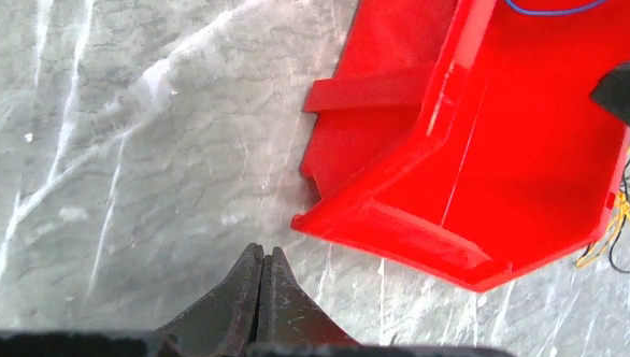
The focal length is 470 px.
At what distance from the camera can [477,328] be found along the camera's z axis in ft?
0.97

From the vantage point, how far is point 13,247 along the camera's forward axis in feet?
0.48

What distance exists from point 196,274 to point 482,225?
14.3cm

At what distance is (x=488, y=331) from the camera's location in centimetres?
30.2

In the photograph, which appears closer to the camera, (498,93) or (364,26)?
(364,26)

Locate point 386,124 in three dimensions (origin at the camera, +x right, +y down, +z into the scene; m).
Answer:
(0.024, -0.019, 0.163)

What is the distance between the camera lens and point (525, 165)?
233mm

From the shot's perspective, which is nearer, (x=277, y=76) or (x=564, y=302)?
(x=277, y=76)

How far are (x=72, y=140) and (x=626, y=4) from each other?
24.5cm

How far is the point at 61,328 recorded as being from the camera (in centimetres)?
15.7

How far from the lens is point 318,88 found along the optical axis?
202mm

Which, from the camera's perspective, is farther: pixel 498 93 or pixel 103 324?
pixel 498 93

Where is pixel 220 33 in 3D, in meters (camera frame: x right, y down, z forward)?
(-0.037, -0.056, 0.182)

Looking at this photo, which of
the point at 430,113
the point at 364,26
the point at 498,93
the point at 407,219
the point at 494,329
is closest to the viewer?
the point at 430,113

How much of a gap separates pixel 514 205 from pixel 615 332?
0.27 meters

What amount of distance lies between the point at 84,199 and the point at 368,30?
133mm

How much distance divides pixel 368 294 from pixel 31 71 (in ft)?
0.58

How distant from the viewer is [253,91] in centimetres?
19.2

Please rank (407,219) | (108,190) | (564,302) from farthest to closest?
(564,302), (407,219), (108,190)

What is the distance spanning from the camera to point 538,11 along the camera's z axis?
254 mm

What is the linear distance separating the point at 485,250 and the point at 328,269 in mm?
77

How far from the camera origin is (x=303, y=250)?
214 mm

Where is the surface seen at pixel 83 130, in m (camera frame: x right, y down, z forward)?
(-0.080, -0.017, 0.156)
